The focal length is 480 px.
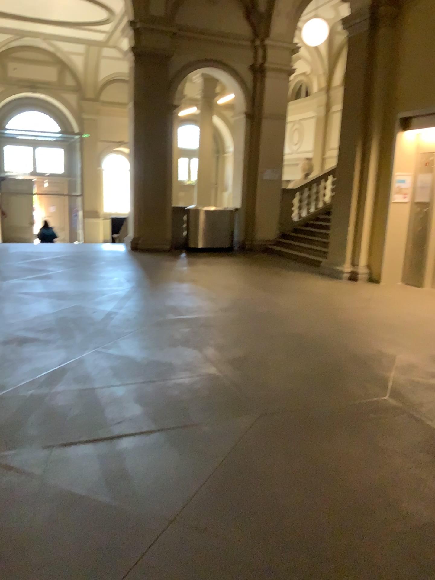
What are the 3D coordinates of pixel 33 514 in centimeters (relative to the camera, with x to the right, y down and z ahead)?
(-81, 99, 212)

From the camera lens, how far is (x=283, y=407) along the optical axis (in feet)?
10.7

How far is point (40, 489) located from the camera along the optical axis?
2.29 m

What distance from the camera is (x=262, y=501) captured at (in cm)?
227

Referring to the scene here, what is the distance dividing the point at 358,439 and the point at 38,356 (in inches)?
103

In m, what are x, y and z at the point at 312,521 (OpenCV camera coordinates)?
(0.42, 1.03, 2.15)

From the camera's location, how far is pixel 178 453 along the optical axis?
265cm

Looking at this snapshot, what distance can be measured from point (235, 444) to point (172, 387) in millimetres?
890

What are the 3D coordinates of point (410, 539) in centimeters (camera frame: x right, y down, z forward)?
(81, 106, 206)

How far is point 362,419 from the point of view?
10.3 feet

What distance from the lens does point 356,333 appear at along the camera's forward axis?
497cm

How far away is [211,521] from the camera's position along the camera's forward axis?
2.11 m

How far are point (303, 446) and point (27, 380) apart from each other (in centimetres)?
204

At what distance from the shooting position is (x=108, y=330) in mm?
4773

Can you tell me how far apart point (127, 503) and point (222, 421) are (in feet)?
3.07

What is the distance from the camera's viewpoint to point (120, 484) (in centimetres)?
235
